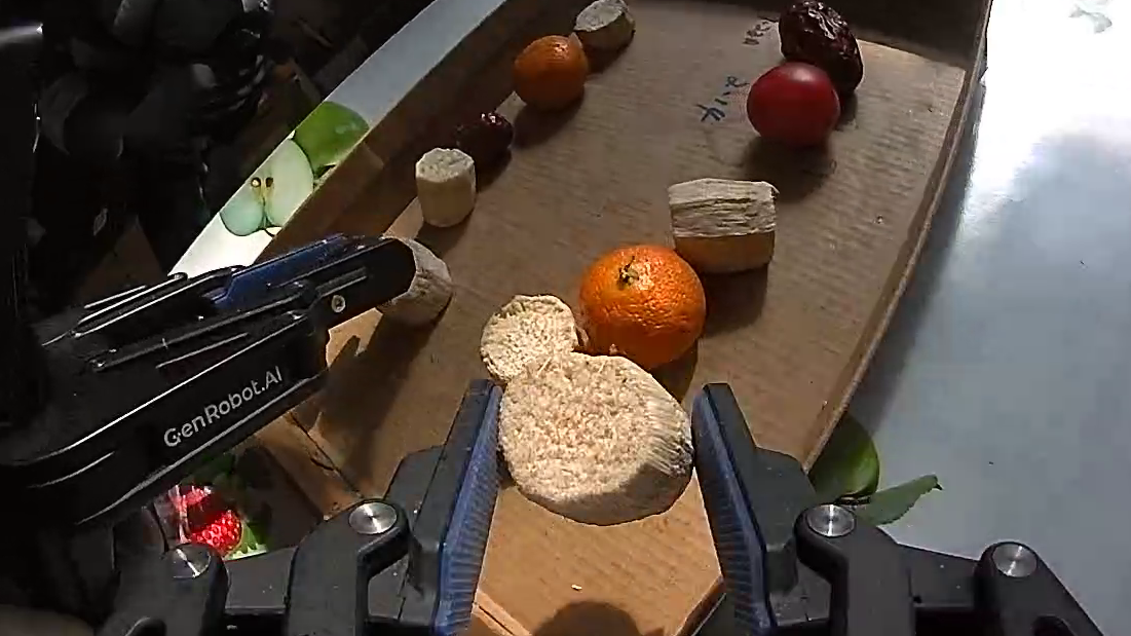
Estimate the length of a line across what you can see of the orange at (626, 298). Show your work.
Physical size ≈ 3.5 cm
Opposite edges: (581, 285), (704, 322)
Size in pixels = √((704 - 581)² + (322 - 285)²) = 128 px
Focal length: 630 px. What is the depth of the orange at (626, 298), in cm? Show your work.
Depth = focal length × physical size / size in pixels = 630 × 3.5 / 128 = 17.2 cm
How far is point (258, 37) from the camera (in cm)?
103.6
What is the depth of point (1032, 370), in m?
0.144
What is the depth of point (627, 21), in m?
0.281
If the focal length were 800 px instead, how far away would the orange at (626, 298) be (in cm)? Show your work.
Depth = focal length × physical size / size in pixels = 800 × 3.5 / 128 = 21.9 cm
